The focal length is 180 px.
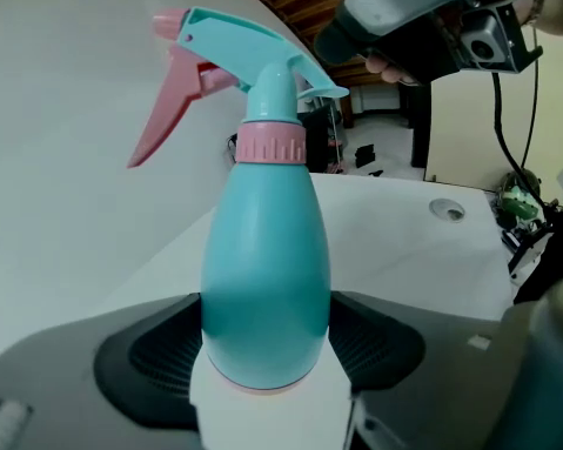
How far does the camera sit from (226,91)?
105.2 cm

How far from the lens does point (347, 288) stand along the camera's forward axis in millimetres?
215

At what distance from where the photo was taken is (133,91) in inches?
23.34

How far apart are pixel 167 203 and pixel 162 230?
0.169 m

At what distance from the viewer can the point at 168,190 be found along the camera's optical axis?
92.7 centimetres

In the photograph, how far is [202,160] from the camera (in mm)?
1064

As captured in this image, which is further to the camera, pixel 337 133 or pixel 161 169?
pixel 337 133

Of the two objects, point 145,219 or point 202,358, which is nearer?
point 202,358

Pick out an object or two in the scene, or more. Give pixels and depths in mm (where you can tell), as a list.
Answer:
- pink collar [269, 142]: 59 mm
- pink trigger [159, 115]

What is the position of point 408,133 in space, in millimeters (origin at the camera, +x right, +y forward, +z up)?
(2113, 2365, 1448)

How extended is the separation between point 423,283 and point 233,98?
58.92 inches

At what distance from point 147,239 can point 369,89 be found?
15.419 ft

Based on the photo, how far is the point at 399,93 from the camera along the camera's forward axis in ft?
9.236

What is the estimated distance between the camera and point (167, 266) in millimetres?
332

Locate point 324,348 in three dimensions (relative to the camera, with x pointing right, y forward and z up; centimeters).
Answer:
(4.8, 17.0, -13.2)

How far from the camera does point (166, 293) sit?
0.910ft

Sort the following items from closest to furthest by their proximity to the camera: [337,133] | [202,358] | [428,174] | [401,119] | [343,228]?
[202,358] → [343,228] → [428,174] → [337,133] → [401,119]

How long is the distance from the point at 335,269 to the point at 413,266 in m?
0.105
